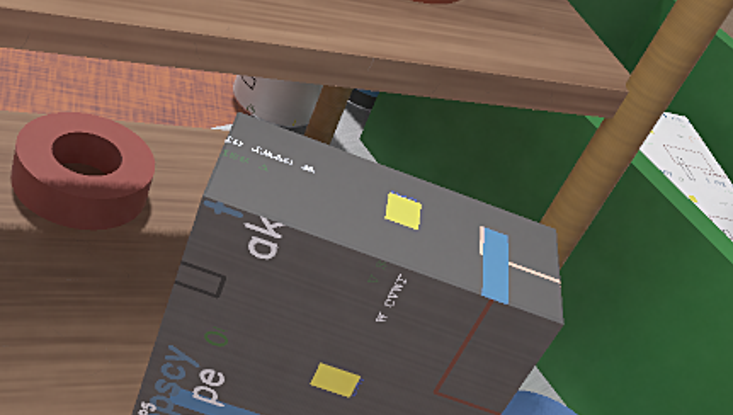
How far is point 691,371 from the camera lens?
1.373 ft

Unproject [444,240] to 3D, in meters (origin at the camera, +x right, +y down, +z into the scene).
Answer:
(0.020, 0.009, 0.251)

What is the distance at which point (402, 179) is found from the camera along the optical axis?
266 millimetres

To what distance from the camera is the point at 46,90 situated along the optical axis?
52.8 centimetres

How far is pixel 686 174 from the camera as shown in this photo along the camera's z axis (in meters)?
0.55

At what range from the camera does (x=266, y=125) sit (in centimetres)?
26.3

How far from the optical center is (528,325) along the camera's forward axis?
0.803ft

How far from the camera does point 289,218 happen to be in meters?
0.24

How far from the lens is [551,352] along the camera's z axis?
19.03 inches

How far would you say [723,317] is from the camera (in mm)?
404
